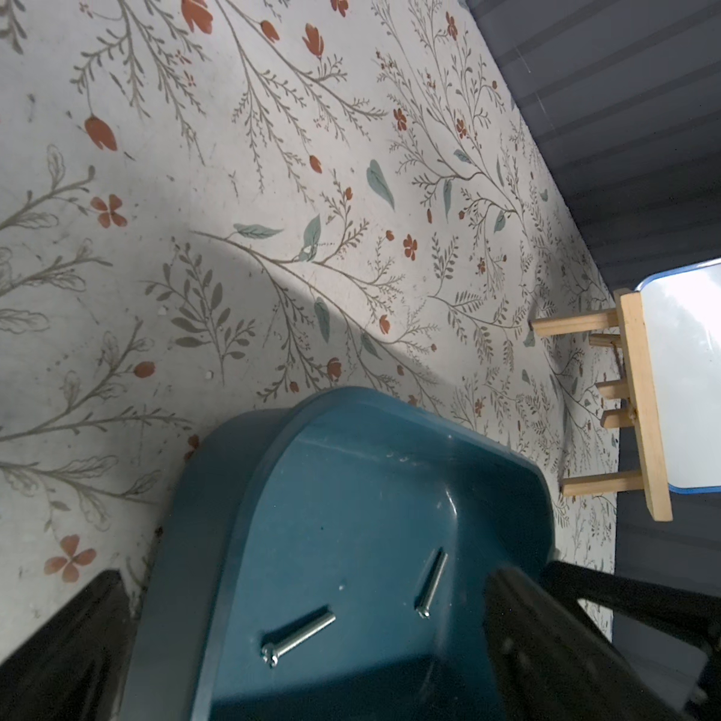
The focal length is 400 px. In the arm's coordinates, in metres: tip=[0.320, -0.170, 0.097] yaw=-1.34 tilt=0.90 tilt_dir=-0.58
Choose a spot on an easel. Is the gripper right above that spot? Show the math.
Easel: at (642, 400)
Going straight down, the gripper lands at: (175, 527)
Error right in the picture: about 0.409 m
Error up in the picture: about 0.043 m
Picture right, in the arm's axes = (cos(yaw), sin(yaw)) = (cos(-1.34), sin(-1.34)) = (0.229, -0.973)
Picture up, in the arm's axes = (-sin(yaw), cos(yaw)) = (0.973, 0.229)
Move = error right * picture right + error up * picture up = 0.409 * (0.229, -0.973) + 0.043 * (0.973, 0.229) = (0.135, -0.388) m
Target = tip + move = (0.320, -0.170) + (0.135, -0.388) = (0.455, -0.558) m
Distance to move = sqrt(0.135^2 + (-0.388)^2) = 0.411 m
Lined up (within 0.02 m)? 0.411 >= 0.02, so no
